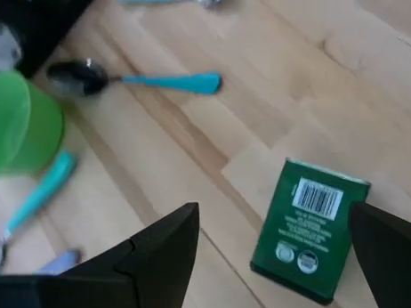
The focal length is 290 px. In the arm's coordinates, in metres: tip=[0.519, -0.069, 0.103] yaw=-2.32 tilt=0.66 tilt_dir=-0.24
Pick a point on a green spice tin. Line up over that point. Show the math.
Green spice tin: at (311, 229)
Spot straight below the gripper: (310, 218)
Offset right in the picture ~ 0.000 m
Offset up in the picture ~ -0.007 m
Picture right, in the arm's axes = (cos(yaw), sin(yaw)) = (cos(-2.32), sin(-2.32)) = (-0.681, -0.732)
Picture up, in the arm's axes = (-sin(yaw), cos(yaw)) = (0.732, -0.681)
Move = offset right * picture right + offset up * picture up = 0.000 * (-0.681, -0.732) + (-0.007) * (0.732, -0.681) = (-0.005, 0.005) m
Goal = tip + move = (0.519, -0.069) + (-0.005, 0.005) = (0.514, -0.064) m
Length of the move = sqrt((-0.005)**2 + 0.005**2) = 0.007 m
Lined up to begin with (within 0.02 m)? 0.007 < 0.02, so yes
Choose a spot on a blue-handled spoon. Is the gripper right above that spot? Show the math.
Blue-handled spoon: at (139, 80)
Spot straight below the gripper: (310, 218)
Offset right in the picture ~ -0.171 m
Offset up in the picture ~ 0.141 m
Picture right, in the arm's axes = (cos(yaw), sin(yaw)) = (cos(-2.32), sin(-2.32)) = (-0.681, -0.732)
Picture up, in the arm's axes = (-sin(yaw), cos(yaw)) = (0.732, -0.681)
Move = offset right * picture right + offset up * picture up = -0.171 * (-0.681, -0.732) + 0.141 * (0.732, -0.681) = (0.220, 0.029) m
Goal = tip + move = (0.519, -0.069) + (0.220, 0.029) = (0.739, -0.040) m
Length of the move = sqrt(0.220**2 + 0.029**2) = 0.222 m
Lined up (within 0.02 m)? 0.222 >= 0.02, so no
